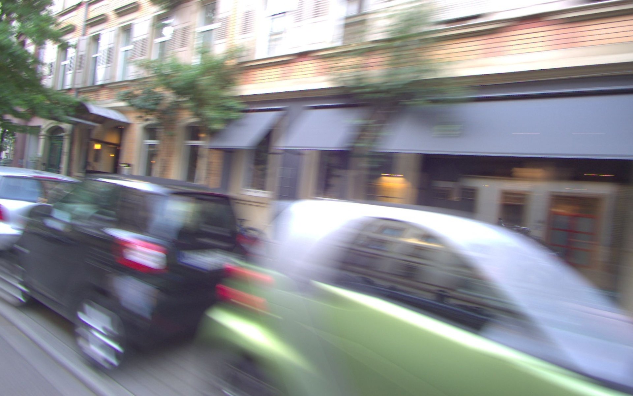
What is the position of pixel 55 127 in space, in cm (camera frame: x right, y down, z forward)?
(-1165, -340, 1447)

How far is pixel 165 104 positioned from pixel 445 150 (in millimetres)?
6565

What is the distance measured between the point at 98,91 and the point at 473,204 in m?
13.7

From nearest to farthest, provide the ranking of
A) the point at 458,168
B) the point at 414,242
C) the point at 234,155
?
1. the point at 414,242
2. the point at 458,168
3. the point at 234,155

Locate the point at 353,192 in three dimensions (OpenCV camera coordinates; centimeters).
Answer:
(73, -29, 668)

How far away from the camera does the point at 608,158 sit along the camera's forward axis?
3.84m

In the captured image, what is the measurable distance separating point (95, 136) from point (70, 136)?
1.88 m

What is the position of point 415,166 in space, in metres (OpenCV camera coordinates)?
(1.84, -0.73, 6.13)

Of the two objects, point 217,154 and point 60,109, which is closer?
point 217,154

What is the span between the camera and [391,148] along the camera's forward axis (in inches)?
207

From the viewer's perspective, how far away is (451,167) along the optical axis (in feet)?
20.9

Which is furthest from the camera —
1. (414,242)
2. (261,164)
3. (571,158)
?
(261,164)

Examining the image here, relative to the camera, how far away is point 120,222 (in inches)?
109

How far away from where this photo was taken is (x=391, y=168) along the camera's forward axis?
6250 millimetres

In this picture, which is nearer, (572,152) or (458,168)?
(572,152)

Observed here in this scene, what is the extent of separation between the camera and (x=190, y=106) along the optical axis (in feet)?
25.4

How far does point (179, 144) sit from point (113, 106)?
380 cm

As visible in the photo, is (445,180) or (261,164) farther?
(261,164)

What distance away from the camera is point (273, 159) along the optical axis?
7809mm

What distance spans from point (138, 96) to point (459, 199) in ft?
30.2

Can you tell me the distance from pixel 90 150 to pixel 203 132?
6997 mm

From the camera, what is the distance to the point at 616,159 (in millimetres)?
3835

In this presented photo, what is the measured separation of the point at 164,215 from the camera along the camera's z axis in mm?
2689
